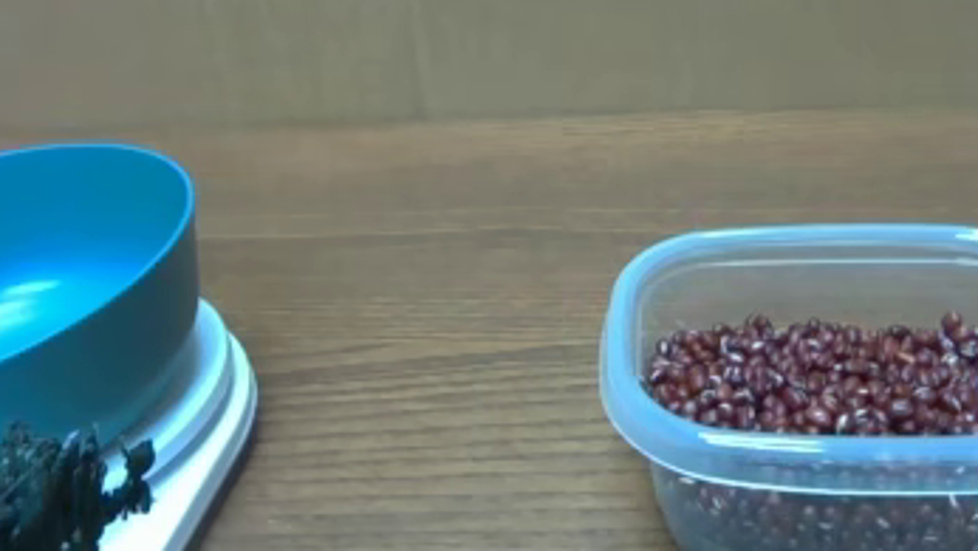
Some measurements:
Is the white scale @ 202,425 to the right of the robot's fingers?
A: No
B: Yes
A: No
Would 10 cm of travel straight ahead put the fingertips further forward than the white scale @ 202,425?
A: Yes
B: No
B: No
